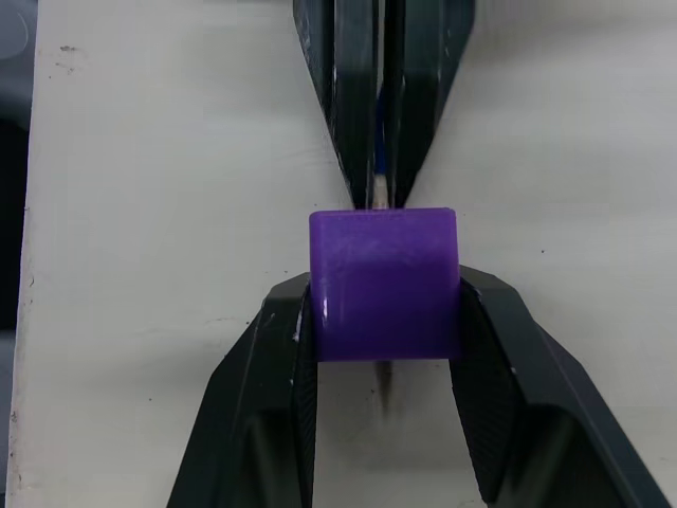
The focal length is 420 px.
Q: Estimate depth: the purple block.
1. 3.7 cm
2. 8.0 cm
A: 2
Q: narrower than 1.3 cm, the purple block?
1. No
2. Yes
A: 1
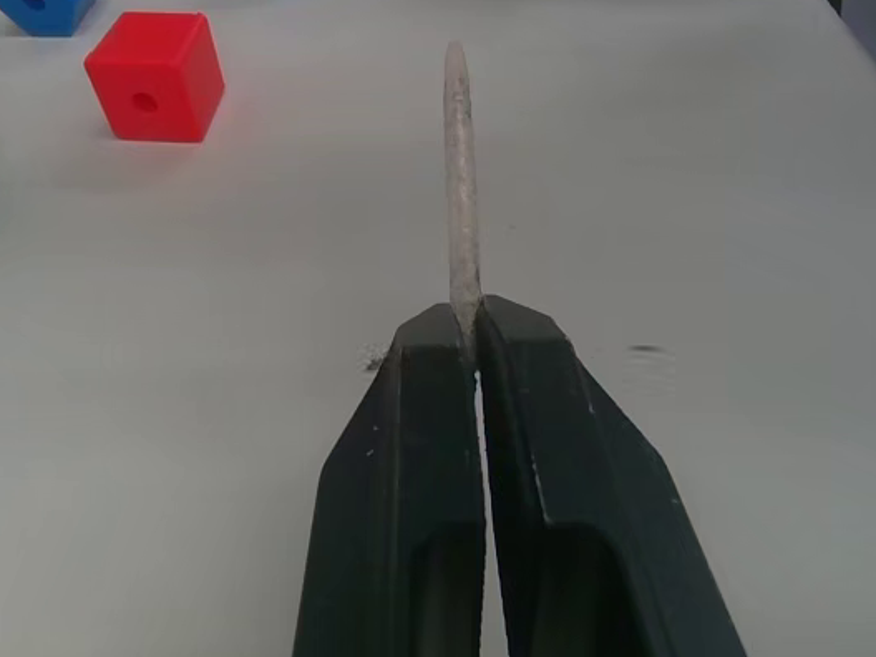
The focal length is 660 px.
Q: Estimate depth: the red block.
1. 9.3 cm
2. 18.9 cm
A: 2
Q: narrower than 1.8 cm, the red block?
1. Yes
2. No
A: 2
